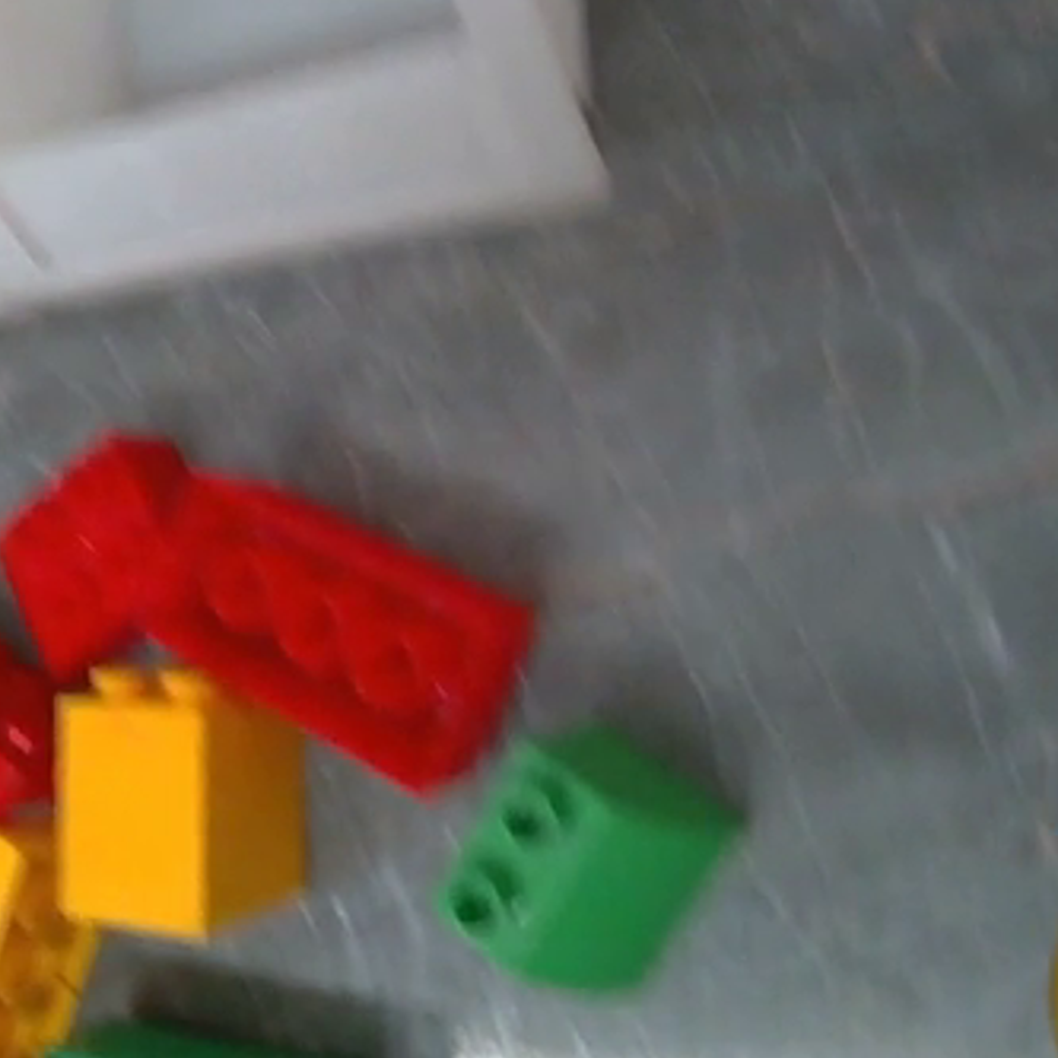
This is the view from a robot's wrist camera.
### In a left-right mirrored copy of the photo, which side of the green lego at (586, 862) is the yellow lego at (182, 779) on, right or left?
right

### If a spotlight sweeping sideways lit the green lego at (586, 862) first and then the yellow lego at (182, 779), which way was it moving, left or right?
left

